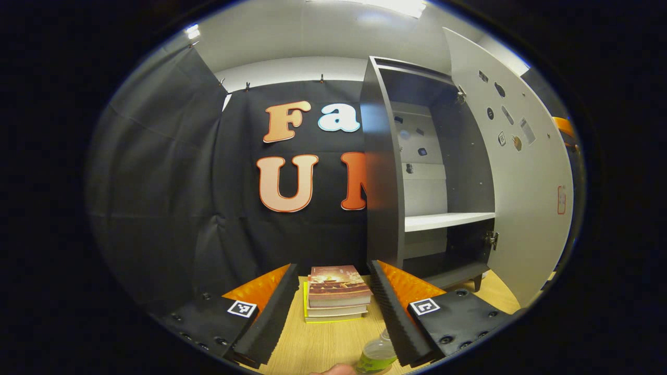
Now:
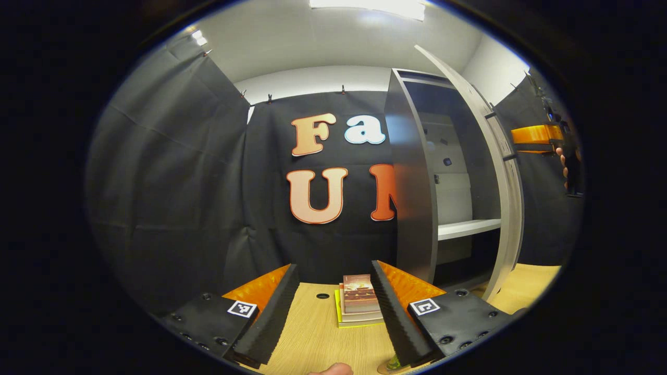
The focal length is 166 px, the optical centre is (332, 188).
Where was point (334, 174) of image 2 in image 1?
[304, 161]
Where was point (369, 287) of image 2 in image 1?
[336, 281]
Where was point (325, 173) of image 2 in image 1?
[295, 160]
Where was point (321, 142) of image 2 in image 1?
[293, 129]
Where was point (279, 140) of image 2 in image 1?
[252, 127]
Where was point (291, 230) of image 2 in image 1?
[260, 219]
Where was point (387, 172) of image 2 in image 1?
[359, 160]
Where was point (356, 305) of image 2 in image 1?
[321, 299]
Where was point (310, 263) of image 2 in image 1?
[279, 253]
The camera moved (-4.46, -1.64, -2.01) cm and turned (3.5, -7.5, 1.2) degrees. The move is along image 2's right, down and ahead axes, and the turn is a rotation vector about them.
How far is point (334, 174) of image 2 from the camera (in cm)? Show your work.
In image 1: (304, 161)
Lens distortion: small
Corrected for the turn = (304, 161) rotated by (-3.5, 7.5, -1.2) degrees = (326, 172)
Disparity in x = 326 - 334 = -8 px, too small to triangulate
Depth ~ 82.0 cm
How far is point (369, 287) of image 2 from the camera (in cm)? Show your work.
In image 1: (336, 281)
Lens distortion: too large to triangulate
Depth ~ 45.1 cm
